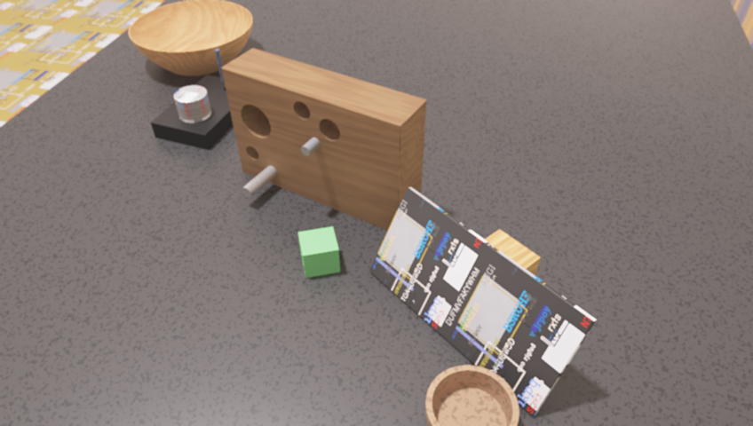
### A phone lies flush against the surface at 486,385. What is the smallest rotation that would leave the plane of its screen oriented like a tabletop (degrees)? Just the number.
84

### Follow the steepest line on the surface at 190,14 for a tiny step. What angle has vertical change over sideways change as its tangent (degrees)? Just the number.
62

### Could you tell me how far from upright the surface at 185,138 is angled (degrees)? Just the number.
0

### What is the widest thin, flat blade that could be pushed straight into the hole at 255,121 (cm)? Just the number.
3.6

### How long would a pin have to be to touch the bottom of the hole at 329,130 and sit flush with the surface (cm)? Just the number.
1.6

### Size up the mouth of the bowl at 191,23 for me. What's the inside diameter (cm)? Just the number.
15.5

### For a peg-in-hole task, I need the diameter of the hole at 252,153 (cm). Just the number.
1.6

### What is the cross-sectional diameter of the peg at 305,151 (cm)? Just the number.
0.9

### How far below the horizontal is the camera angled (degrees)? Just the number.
42

